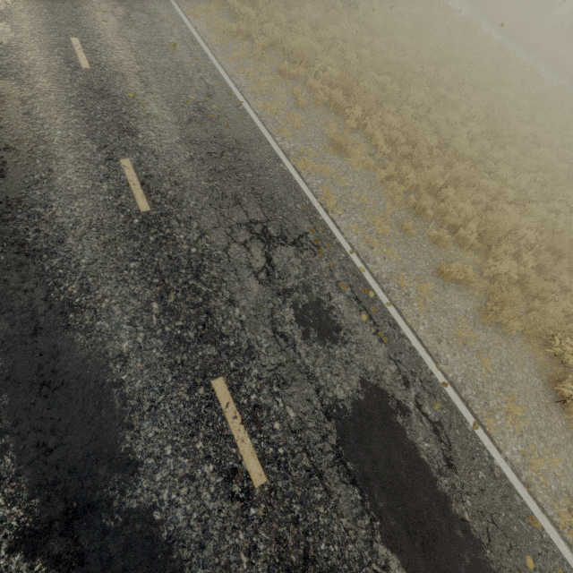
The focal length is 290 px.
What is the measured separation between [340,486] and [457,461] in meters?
2.05

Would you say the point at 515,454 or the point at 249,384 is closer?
the point at 249,384

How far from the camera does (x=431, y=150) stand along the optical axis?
988 centimetres

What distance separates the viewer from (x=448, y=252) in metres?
7.32

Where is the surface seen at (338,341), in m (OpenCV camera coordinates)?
(0.93, 0.98, 5.09)

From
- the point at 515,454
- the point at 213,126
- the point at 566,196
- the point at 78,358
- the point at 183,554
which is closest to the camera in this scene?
the point at 183,554

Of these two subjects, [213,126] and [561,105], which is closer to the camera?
[213,126]

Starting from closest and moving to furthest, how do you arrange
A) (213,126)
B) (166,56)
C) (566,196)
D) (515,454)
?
(515,454)
(213,126)
(166,56)
(566,196)

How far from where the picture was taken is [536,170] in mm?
10961

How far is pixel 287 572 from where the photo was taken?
3.39 m

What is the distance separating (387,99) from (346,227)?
6.88 metres

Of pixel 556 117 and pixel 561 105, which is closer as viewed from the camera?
pixel 556 117

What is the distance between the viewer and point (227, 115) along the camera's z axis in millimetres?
7699

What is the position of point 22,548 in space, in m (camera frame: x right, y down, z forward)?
(-2.81, 2.79, 3.05)

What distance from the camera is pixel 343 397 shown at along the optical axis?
460 cm

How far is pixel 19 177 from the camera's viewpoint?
5246 mm

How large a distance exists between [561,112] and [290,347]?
19208mm

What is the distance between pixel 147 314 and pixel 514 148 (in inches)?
515

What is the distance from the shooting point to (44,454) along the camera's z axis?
3.46 m

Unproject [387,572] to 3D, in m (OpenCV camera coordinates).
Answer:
(1.27, 3.61, 3.61)

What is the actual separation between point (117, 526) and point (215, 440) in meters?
1.32

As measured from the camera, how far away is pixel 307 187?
7098mm

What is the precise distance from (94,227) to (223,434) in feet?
13.6
